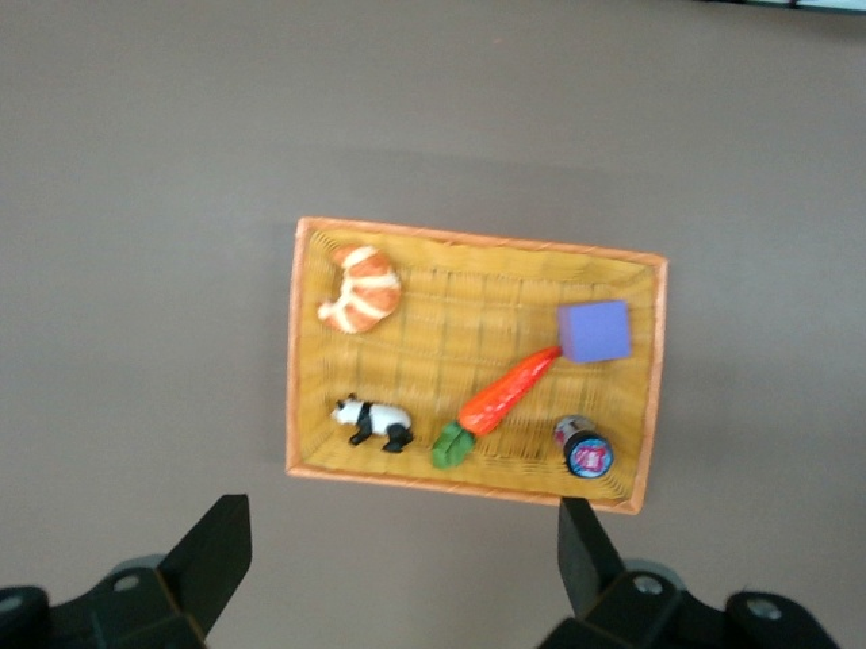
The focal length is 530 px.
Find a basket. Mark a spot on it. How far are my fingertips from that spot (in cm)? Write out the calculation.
Where the fingertips would meet: pixel (404, 528), depth ≈ 16.4 cm
Basket: pixel (482, 296), depth ≈ 61.7 cm
Forward = object depth − fingertip depth = 61.7 − 16.4 = 45.3 cm
Right of the fingertips ≈ 6.3 cm
Down from the fingertips ≈ -10.2 cm
Total distance = √(forward² + right² + down²) = √(45.3² + 6.3² + (-10.2)²) = 46.9 cm
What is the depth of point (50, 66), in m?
0.615
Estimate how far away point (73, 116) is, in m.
0.619
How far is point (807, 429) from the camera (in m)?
0.622
